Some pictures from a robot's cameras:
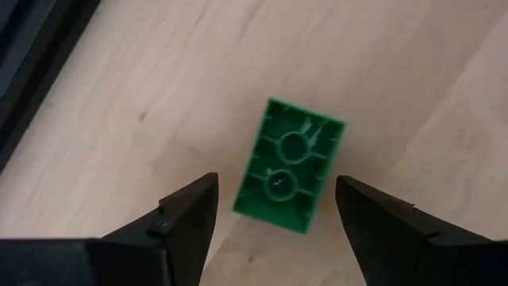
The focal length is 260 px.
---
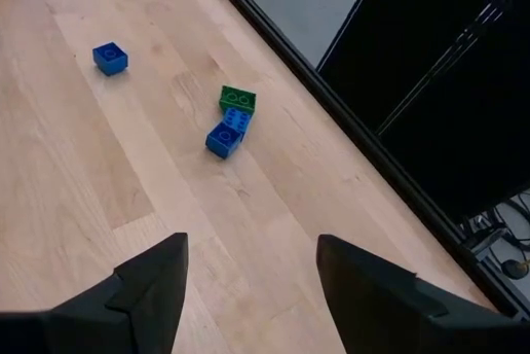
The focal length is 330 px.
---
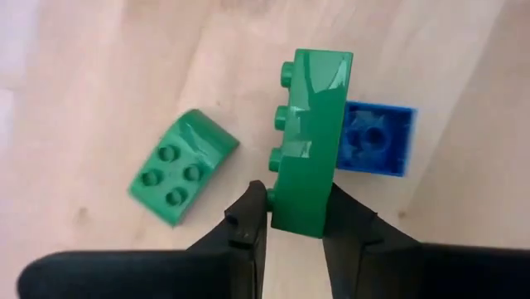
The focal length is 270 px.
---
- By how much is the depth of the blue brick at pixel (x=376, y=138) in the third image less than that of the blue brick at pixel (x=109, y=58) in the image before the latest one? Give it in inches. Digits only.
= 12.0
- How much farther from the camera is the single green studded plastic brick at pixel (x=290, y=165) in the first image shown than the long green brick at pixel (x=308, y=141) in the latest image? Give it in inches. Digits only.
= 1.1
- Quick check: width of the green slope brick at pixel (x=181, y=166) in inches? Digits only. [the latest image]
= 1.2
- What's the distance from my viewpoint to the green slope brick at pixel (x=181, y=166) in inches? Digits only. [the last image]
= 5.3
